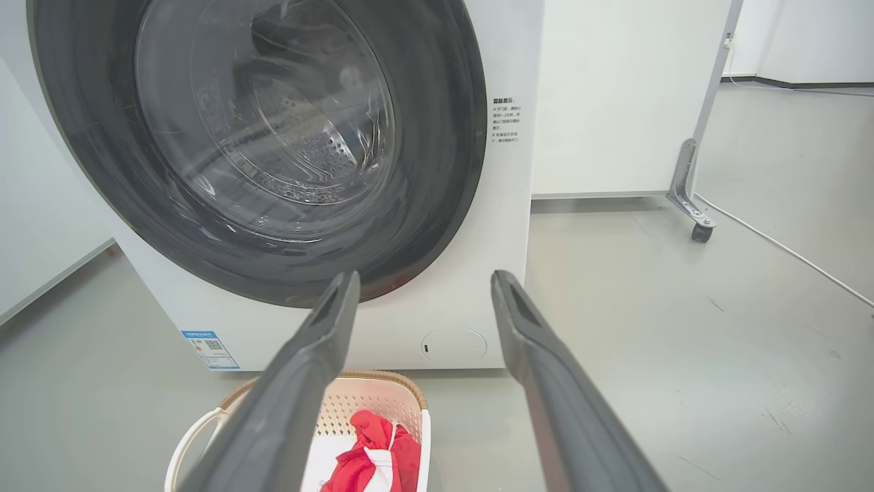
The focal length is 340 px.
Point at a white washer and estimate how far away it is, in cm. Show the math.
Position in the image: (298, 134)
Edge pixels: (87, 185), (530, 185)
Apparent size = 530 - 87 = 443 px
Real size ≈ 56.8 cm
Depth = focal length * real size / apparent size = 340 * 56.8 / 443 = 43.6 cm
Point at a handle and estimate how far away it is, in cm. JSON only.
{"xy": [268, 412], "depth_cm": 6.4}
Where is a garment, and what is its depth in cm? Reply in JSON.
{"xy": [377, 467], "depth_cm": 40.2}
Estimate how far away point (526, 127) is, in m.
0.374
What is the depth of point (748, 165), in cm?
132.1
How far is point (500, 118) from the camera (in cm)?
36.9
